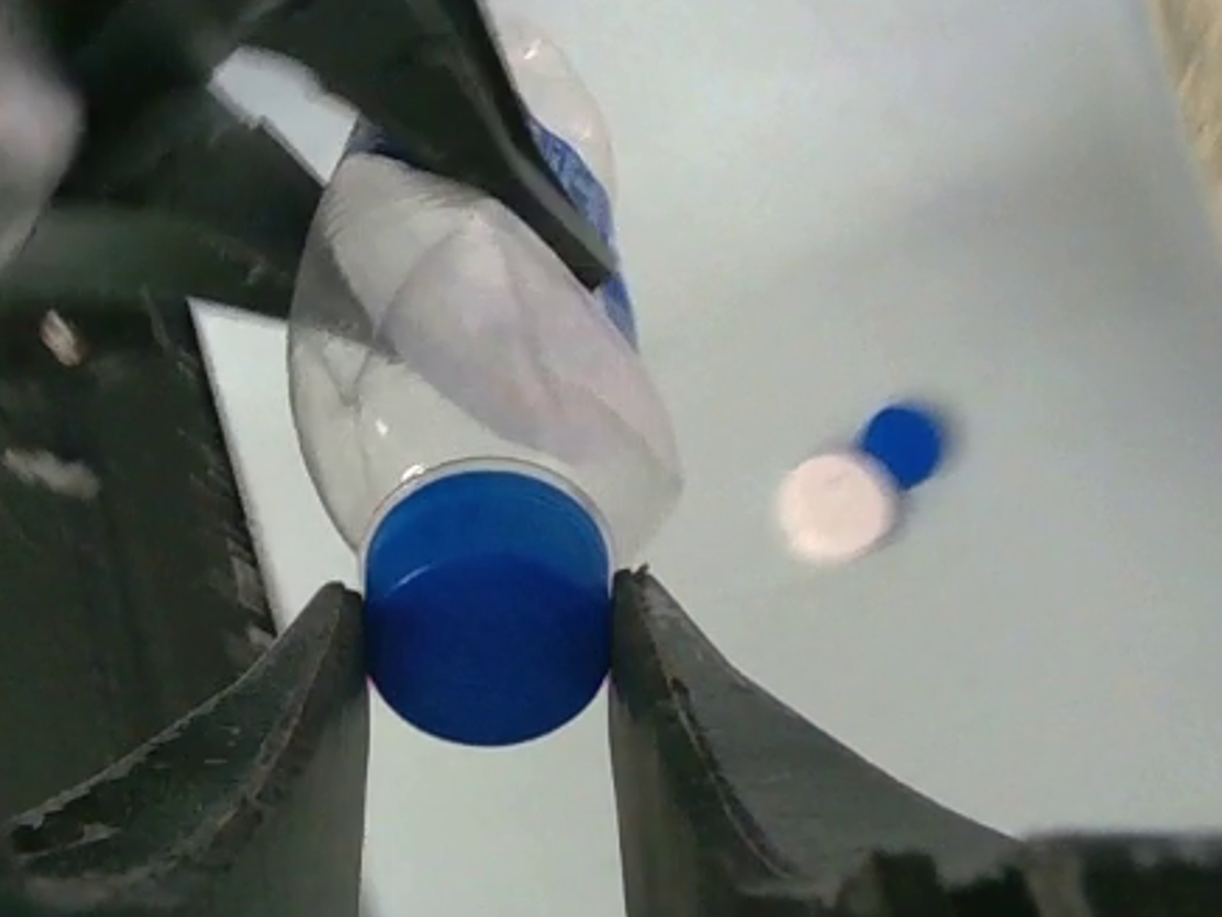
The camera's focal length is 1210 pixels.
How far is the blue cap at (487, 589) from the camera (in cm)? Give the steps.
True span ≈ 3.2 cm
Endpoints: (487, 469), (487, 744)
Span in pixels = 744 − 469 = 275 px
Distance from the camera = focal length × true span ÷ span in pixels = 1210 × 3.2 ÷ 275 = 14.1 cm
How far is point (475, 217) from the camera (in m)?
0.181
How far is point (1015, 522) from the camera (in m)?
0.444
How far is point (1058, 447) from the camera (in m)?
0.454
